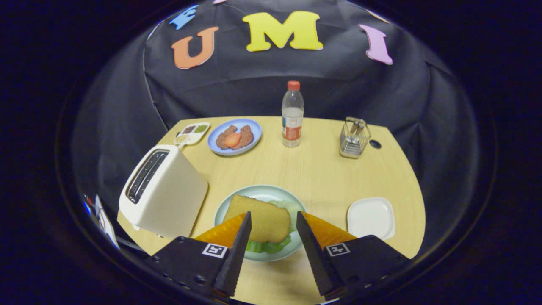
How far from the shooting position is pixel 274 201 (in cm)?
28.7

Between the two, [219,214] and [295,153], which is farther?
[295,153]

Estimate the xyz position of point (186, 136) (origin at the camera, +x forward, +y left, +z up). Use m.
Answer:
(0.486, 0.377, 0.095)

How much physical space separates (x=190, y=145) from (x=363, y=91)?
858mm

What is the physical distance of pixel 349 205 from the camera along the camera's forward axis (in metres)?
0.273

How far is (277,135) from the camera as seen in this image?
48.5 cm

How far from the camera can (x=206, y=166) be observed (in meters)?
0.392

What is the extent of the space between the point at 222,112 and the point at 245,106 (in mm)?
146

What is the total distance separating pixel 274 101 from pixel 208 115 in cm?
40.3

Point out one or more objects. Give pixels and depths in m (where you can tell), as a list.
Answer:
- pale green plate (223, 209): 0.272 m
- leafy greens (271, 246): 0.197 m
- bread slice (260, 218)

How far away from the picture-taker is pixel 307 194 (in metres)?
0.312

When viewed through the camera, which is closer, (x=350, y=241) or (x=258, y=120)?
(x=350, y=241)

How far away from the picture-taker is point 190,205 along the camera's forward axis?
0.788ft

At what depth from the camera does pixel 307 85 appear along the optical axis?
0.551 meters

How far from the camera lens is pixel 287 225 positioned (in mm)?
202

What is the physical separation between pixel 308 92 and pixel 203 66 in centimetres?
57.6

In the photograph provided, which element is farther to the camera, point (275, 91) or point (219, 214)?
point (275, 91)

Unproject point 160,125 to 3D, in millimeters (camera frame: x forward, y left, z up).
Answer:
(700, 833, 250)
